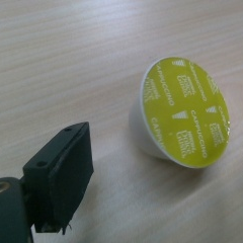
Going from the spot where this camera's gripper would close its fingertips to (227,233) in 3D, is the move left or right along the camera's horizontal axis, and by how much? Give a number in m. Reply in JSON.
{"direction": "right", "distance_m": 0.031}

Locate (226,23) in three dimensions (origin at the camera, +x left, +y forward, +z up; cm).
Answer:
(-9.0, 17.9, 8.5)

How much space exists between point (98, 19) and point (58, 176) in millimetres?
145

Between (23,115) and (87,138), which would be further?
(23,115)

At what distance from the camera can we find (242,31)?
0.18m

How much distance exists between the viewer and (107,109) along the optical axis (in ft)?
0.46

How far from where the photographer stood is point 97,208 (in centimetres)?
11.4

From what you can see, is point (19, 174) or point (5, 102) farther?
point (5, 102)

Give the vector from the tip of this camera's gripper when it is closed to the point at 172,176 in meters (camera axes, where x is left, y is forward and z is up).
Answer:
(-0.005, 0.009, -0.023)

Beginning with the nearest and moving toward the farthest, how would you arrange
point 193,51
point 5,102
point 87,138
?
point 87,138
point 5,102
point 193,51

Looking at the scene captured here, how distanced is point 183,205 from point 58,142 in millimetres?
74

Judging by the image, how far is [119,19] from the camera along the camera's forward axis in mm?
178

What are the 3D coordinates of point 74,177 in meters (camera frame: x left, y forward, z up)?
(0.017, 0.082, -0.020)

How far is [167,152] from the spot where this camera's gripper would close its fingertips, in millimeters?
21

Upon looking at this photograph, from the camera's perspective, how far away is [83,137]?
0.296ft

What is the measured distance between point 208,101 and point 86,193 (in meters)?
0.08

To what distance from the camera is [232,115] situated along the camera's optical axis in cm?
13.8

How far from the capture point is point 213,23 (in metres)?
0.18

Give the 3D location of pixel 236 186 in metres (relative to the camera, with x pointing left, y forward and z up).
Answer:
(-0.065, 0.117, -0.037)

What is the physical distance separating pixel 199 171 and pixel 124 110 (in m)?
0.06

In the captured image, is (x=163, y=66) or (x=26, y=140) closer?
(x=163, y=66)

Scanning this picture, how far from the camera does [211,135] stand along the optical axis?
0.10 metres

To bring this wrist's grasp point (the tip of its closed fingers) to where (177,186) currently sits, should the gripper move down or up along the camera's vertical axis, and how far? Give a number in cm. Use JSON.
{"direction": "down", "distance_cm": 2.8}

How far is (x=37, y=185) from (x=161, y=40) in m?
0.14

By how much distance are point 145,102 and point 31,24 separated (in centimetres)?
12.8

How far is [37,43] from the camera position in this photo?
164 millimetres

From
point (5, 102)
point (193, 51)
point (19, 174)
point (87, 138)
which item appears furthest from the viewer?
point (193, 51)
